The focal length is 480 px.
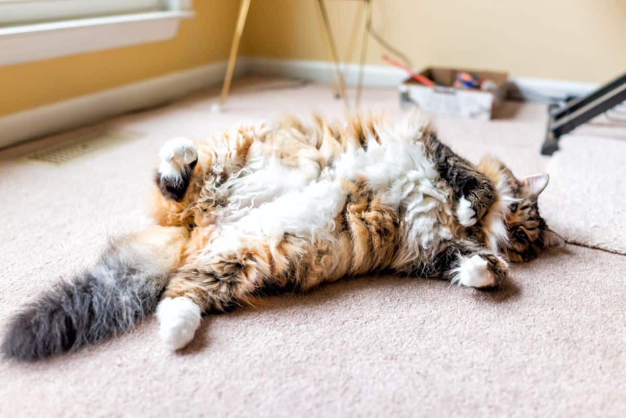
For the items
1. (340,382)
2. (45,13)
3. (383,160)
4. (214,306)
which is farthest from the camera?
(45,13)

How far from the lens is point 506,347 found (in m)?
1.11

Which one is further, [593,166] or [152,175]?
[593,166]

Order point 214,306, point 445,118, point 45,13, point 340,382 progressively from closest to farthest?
point 340,382 < point 214,306 < point 45,13 < point 445,118

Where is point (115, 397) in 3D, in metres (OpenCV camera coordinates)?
(-0.39, 0.37, 0.94)

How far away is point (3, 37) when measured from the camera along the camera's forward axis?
1988mm

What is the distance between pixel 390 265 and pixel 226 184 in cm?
52

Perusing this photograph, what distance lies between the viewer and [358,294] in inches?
51.1

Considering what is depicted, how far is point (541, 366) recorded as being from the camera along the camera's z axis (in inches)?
41.7

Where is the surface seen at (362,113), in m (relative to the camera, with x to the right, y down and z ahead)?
(0.16, -0.31, 1.54)

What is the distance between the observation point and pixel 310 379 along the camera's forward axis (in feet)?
3.28

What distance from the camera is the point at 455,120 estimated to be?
2.79m

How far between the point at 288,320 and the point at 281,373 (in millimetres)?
187

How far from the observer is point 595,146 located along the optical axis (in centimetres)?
216

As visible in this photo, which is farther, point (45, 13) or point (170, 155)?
point (45, 13)

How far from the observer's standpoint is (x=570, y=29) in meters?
2.95

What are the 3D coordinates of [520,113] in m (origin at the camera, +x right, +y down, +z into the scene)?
(1.28, -0.59, 2.94)

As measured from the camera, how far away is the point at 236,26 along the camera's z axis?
3.68m

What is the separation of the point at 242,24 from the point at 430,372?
2314 mm

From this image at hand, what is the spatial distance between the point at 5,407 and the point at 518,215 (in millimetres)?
1388

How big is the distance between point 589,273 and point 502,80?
6.37ft

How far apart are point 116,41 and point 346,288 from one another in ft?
6.74

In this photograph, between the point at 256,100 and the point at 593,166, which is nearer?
the point at 593,166
